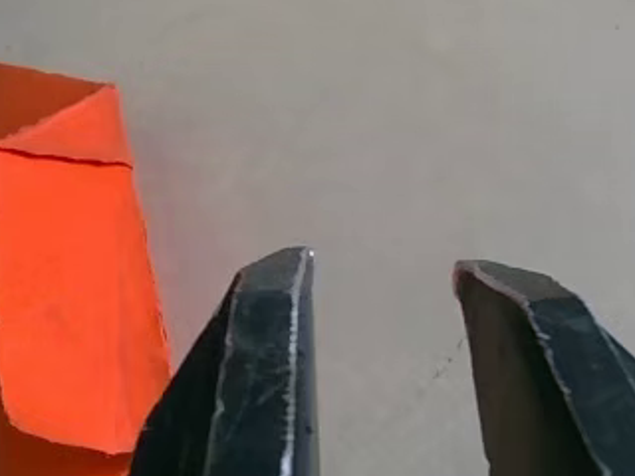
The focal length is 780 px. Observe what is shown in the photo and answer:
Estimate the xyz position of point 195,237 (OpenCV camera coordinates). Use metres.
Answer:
(-0.032, -0.001, 0.206)

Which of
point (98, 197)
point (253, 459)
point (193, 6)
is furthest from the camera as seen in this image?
point (193, 6)

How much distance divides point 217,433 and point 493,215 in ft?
0.496

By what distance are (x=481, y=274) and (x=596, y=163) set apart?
0.132m

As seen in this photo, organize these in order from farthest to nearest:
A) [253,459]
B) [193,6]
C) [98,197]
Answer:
[193,6], [98,197], [253,459]

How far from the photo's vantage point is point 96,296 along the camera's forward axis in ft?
0.576

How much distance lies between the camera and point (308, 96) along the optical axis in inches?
9.47

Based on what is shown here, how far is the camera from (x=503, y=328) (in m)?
0.082

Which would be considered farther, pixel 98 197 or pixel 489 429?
pixel 98 197

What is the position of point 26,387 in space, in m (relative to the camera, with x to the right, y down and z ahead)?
(-0.056, 0.029, 0.154)

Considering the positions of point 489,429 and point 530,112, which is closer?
point 489,429

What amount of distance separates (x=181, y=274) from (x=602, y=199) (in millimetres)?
111

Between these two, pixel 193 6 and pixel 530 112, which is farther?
pixel 193 6

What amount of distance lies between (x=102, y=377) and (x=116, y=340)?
1.1 cm

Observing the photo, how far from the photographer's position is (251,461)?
0.062 m

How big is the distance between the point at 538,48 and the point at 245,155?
0.102 metres

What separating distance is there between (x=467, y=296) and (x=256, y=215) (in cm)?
11.8

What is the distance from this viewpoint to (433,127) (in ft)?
0.744

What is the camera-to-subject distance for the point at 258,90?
24.4 cm

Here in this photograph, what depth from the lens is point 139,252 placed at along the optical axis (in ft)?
0.631

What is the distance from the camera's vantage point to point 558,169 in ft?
0.691

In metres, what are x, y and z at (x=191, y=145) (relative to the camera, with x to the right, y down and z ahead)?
(-0.037, -0.027, 0.230)

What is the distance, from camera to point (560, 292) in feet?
0.266
